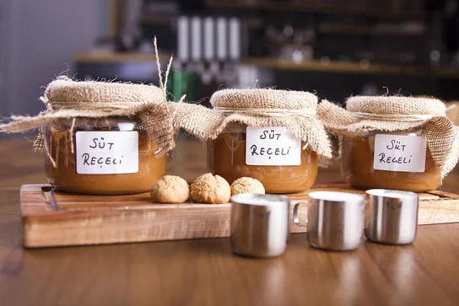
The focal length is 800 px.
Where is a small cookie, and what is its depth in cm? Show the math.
Location: (210, 190)
Endpoints: (190, 188), (229, 190)
Size in pixels = √((229 − 190)² + (190 − 188)²) = 39 px
True size ≈ 3.1 cm
Depth = focal length × true size / size in pixels = 800 × 3.1 / 39 = 63.6 cm
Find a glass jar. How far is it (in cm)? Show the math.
Location: (101, 156)
Endpoints: (47, 150), (164, 163)
Size in pixels = √((164 − 47)² + (163 − 150)²) = 118 px
True size ≈ 9.8 cm
Depth = focal length × true size / size in pixels = 800 × 9.8 / 118 = 66.4 cm
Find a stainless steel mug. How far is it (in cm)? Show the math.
Location: (333, 220)
Endpoints: (294, 207), (363, 229)
Size in pixels = √((363 − 294)² + (229 − 207)²) = 72 px
True size ≈ 5.2 cm
Depth = focal length × true size / size in pixels = 800 × 5.2 / 72 = 57.8 cm
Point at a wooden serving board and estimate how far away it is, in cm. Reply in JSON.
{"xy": [172, 217], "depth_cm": 60.2}
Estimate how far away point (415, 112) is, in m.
0.716
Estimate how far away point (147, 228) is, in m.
0.596
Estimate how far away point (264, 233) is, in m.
0.550
